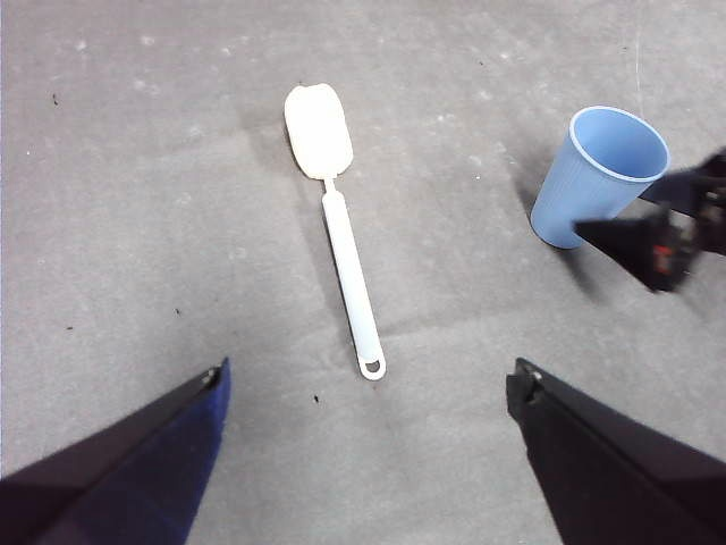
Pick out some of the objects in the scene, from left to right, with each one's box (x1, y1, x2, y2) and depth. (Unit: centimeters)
1. white spatula: [285, 84, 386, 380], 44.9 cm
2. blue plastic cup: [531, 106, 670, 249], 44.5 cm

